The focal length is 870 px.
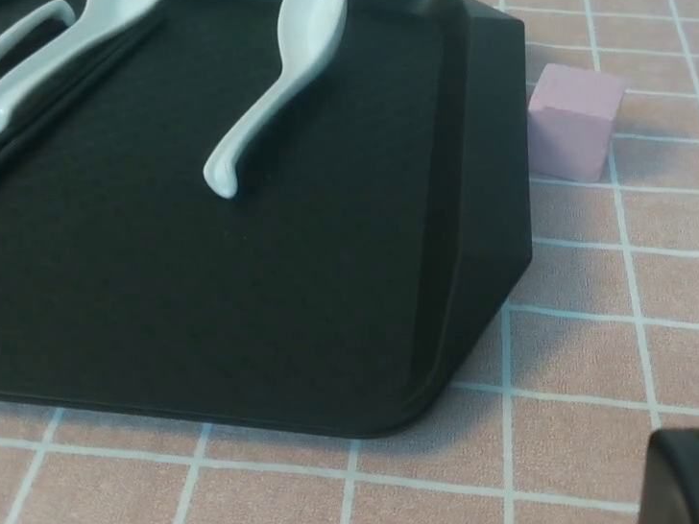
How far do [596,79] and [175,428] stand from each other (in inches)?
9.00

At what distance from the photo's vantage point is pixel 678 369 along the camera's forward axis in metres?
0.300

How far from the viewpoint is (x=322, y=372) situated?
30.0cm

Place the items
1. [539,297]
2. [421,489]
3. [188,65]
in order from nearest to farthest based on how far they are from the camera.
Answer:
[421,489]
[539,297]
[188,65]

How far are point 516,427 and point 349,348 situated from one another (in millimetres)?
64

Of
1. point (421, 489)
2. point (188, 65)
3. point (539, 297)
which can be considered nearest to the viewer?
point (421, 489)

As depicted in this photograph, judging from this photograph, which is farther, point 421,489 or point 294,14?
point 294,14

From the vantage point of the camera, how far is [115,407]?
0.921ft

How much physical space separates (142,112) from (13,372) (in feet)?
0.520

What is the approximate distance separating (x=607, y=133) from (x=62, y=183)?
23.0 centimetres

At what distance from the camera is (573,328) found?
316 mm

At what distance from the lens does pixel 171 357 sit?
12.05 inches

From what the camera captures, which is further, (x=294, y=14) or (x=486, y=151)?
(x=294, y=14)

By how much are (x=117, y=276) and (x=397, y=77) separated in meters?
0.182

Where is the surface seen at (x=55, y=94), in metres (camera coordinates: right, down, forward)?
(-0.139, -0.079, 0.416)

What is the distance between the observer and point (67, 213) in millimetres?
361

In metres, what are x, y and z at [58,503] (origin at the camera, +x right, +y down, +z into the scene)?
(-0.090, 0.075, 0.268)

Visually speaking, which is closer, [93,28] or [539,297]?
[539,297]

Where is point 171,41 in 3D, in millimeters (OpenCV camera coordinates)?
(-93, -115, 461)

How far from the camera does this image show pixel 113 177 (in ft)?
1.242

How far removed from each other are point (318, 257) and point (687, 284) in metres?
0.142

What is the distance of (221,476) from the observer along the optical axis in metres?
0.273

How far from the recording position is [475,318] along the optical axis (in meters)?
0.289
